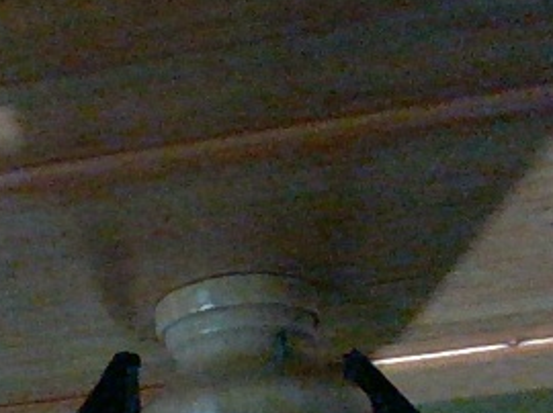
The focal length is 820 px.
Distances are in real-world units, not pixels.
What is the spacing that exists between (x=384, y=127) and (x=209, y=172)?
0.01m

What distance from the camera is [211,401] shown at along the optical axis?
7.5 cm

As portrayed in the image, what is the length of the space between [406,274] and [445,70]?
33mm

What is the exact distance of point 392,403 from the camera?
8.5cm

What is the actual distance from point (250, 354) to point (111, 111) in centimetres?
3.1

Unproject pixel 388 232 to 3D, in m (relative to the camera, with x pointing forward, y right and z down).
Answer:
(0.080, 0.010, 0.002)

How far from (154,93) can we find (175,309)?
31 mm

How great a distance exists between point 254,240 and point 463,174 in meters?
0.02

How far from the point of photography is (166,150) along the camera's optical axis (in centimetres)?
6.5

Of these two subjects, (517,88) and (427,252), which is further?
(427,252)

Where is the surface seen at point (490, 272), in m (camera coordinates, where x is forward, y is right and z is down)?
(0.092, 0.023, 0.007)

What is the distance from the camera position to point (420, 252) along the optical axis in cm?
8.5

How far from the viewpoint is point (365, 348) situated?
4.33 inches

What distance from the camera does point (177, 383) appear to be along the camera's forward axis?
7.8cm

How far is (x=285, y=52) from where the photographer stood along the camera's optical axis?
0.191ft

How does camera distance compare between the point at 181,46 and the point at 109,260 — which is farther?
the point at 109,260

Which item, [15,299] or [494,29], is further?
[15,299]

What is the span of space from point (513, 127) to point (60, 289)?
46 millimetres

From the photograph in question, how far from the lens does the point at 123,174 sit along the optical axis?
0.07m

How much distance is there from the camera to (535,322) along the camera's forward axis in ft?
0.36

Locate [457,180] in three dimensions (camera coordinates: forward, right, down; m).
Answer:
(0.074, 0.015, -0.002)
